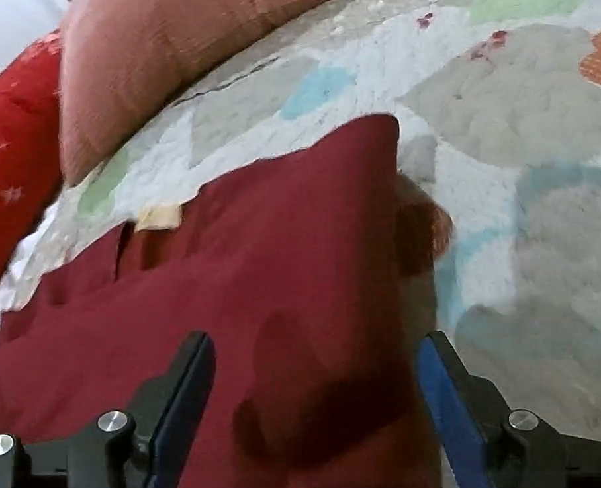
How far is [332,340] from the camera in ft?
0.454

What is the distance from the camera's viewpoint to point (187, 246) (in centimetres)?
25.4

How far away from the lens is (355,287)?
14.4cm

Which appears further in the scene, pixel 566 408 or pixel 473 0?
pixel 473 0

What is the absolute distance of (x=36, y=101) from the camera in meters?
0.495

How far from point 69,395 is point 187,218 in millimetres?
142

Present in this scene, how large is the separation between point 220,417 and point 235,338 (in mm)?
34

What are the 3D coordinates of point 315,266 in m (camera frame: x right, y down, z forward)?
(0.006, 0.009, 0.157)

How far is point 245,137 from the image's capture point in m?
0.298

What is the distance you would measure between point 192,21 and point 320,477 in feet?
1.296

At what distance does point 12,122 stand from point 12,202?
5.01 inches

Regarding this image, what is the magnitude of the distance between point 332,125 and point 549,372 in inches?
7.56

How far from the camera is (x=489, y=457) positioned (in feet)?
0.218

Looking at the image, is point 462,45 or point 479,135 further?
point 462,45

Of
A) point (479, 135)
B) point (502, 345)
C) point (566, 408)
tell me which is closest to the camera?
point (566, 408)

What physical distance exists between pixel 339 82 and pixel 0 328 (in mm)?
365

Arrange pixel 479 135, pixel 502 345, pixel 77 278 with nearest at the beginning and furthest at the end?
pixel 502 345 < pixel 479 135 < pixel 77 278

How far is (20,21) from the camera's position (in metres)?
1.405

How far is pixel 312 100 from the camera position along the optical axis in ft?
0.920

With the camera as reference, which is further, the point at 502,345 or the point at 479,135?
the point at 479,135

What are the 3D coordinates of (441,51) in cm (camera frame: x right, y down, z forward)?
(9.3, -12.8, 23.9)

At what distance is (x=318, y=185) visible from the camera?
177 millimetres

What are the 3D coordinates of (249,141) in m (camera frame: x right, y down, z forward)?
(-0.038, -0.076, 0.294)
